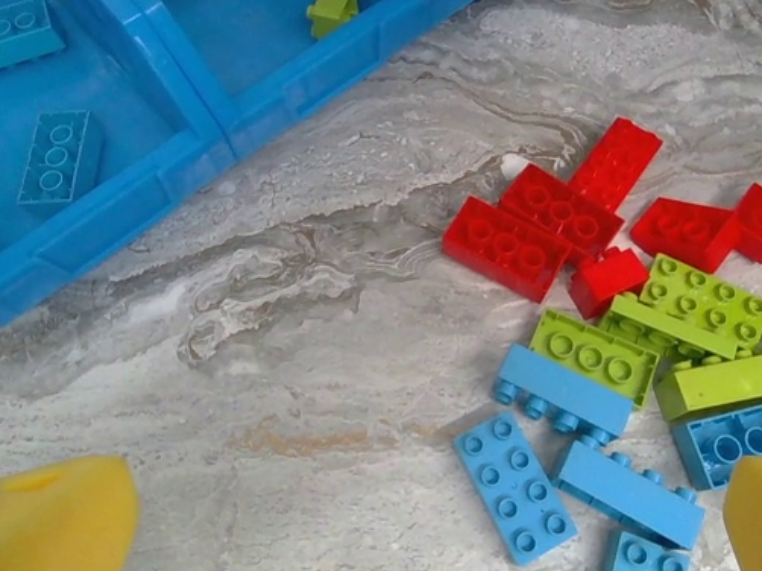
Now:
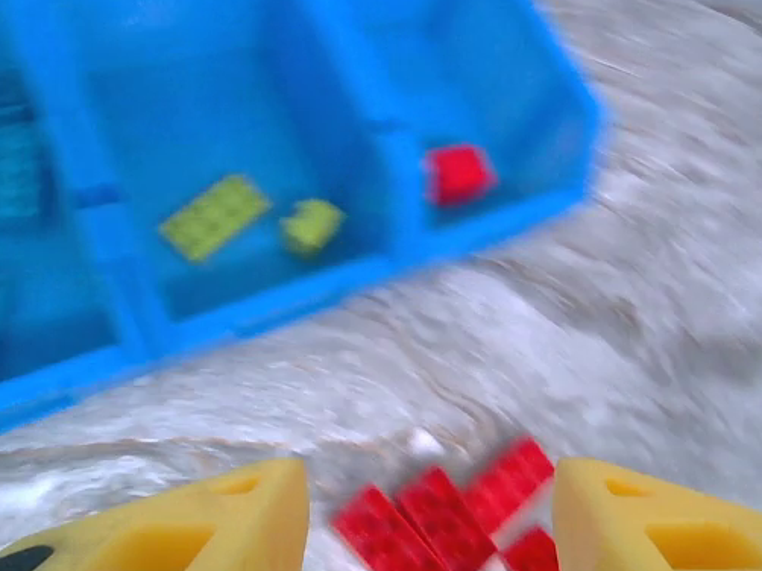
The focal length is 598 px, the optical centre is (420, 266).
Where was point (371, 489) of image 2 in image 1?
[473, 202]
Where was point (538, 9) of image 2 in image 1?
out of view
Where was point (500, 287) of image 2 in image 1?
[544, 14]
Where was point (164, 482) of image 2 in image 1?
[279, 261]
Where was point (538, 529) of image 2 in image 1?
[659, 198]
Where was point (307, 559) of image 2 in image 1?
[433, 288]
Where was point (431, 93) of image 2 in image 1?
out of view
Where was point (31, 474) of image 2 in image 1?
[164, 285]
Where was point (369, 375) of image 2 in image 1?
[439, 124]
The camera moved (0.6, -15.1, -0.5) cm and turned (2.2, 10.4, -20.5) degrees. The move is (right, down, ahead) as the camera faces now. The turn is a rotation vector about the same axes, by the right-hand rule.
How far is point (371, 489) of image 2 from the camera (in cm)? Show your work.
Same point in image 1: (473, 202)
Lens distortion: small
With the camera's turn undone = (473, 202) rotated by (-2.2, -10.4, 20.5) degrees = (381, 228)
Shift in y = 228 - 489 = -261 px
Pixels from centre = 228 - 266 = -38 px
Depth = (focal length * move down - pixels from centre * move ahead) / shift = (598 * (-15.1) - (-38) * (-0.5)) / (-261) = (-9029.8 - 19) / (-261) = -9048.8 / (-261) = 34.7 cm
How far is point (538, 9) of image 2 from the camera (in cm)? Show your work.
Same point in image 1: out of view, so can't triangulate
Depth by eye: about 41.3 cm
